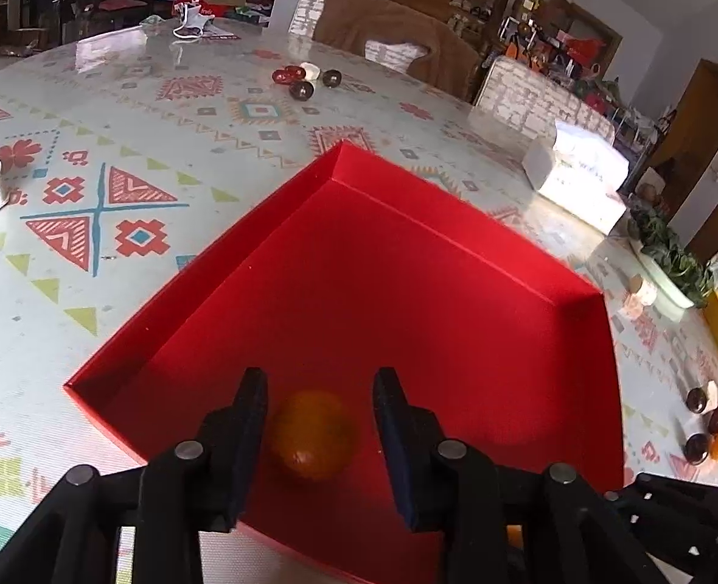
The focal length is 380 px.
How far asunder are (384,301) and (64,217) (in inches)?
7.87

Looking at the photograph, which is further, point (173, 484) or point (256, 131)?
point (256, 131)

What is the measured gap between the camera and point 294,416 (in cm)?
12.0

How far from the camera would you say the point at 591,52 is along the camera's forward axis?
2165 mm

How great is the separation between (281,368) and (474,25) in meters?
3.689

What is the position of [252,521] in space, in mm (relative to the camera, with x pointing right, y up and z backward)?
(-36, -84, -114)

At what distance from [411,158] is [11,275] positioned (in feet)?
1.151

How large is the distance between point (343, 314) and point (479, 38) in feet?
11.368

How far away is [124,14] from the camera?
198.4 centimetres

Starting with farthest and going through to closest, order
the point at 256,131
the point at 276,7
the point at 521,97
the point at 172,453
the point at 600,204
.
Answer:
the point at 276,7 → the point at 521,97 → the point at 600,204 → the point at 256,131 → the point at 172,453

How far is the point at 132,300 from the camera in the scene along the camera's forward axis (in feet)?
0.516

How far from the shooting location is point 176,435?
0.406 feet

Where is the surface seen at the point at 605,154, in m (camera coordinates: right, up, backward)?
(0.339, 0.179, -0.403)

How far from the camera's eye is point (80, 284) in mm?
150

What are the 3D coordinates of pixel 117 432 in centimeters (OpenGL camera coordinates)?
(-7.3, -4.4, -9.1)

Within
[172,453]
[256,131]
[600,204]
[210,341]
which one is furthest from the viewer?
[600,204]

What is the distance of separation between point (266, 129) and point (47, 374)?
27.0cm

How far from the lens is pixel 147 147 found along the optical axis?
0.785ft

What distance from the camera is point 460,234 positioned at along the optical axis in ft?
0.869

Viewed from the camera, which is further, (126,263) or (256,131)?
(256,131)

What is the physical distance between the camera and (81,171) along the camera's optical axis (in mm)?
199

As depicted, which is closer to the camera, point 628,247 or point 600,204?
point 600,204

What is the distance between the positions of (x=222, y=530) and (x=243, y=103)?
1.222ft
